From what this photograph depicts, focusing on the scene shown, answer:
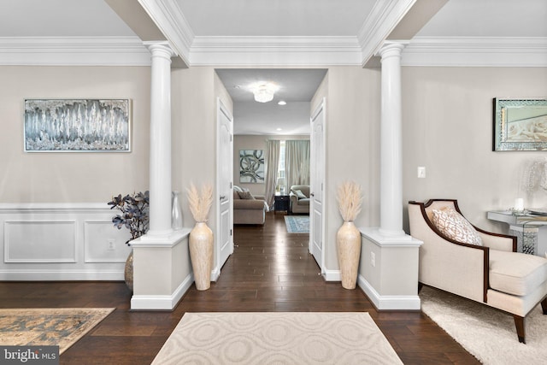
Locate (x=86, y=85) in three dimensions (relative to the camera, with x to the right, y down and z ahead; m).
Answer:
(-2.05, -1.06, 3.04)

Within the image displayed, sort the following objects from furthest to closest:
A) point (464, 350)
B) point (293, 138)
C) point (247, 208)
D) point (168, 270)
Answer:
point (293, 138) → point (247, 208) → point (168, 270) → point (464, 350)

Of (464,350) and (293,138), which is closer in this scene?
(464,350)

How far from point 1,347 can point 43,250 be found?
1476mm

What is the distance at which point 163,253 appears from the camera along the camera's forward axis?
7.86ft

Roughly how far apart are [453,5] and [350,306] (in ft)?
8.92

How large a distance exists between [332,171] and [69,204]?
2.90 m

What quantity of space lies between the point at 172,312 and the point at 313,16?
288 cm

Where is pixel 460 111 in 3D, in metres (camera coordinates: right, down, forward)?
(2.01, -0.76, 2.97)

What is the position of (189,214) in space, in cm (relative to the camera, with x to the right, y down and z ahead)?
(-90, 35, 297)

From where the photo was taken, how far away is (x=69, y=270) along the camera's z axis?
9.99ft

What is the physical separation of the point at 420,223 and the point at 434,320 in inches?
31.3

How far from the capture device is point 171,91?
2.98 metres

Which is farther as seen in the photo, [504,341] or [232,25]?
[232,25]

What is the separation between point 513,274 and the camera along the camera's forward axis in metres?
1.95

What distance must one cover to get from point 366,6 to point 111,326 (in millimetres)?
3308

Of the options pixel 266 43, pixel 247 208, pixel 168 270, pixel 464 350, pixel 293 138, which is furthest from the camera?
pixel 293 138

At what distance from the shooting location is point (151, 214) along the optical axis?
8.28 ft

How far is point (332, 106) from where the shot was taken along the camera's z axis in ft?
9.81

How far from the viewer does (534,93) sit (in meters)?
3.00

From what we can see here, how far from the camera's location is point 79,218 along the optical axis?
10.00 feet

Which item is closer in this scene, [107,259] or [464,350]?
[464,350]

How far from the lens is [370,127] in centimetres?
298
